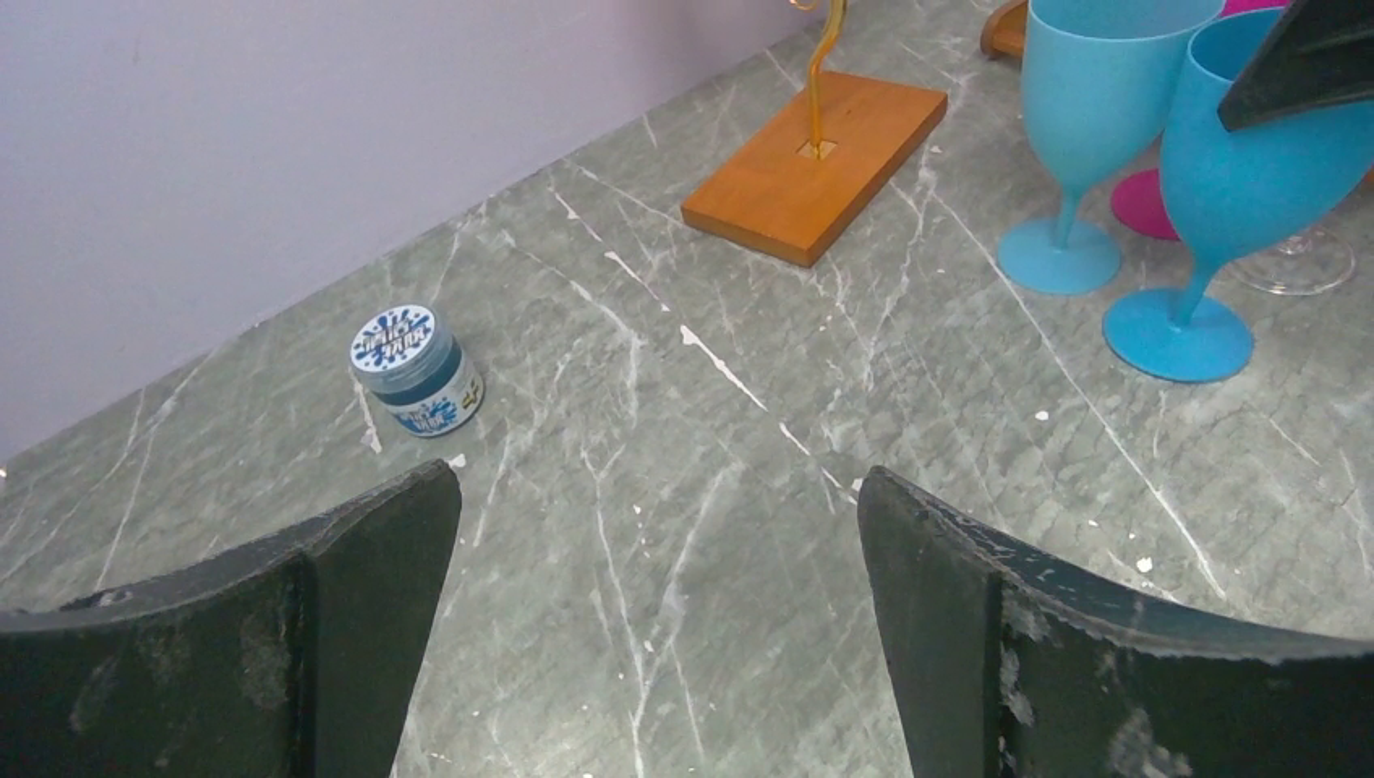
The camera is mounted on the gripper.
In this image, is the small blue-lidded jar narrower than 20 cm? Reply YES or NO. YES
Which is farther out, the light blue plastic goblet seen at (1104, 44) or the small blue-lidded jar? The small blue-lidded jar
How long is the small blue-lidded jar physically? Approximately 9.0 cm
